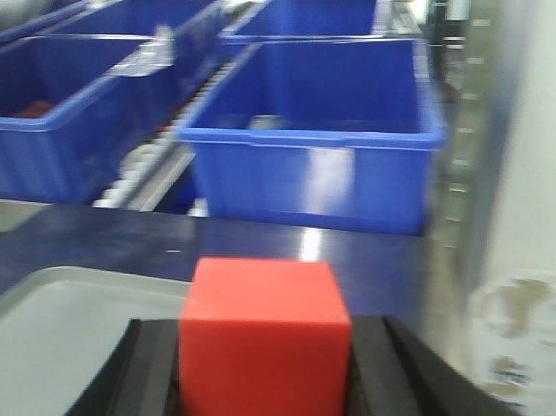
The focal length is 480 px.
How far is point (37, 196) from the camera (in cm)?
80.4
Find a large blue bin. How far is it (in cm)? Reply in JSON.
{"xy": [347, 117], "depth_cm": 103.5}
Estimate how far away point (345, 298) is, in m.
0.532
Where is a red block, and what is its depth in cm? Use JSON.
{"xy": [266, 323], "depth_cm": 9.6}
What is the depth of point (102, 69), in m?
1.148
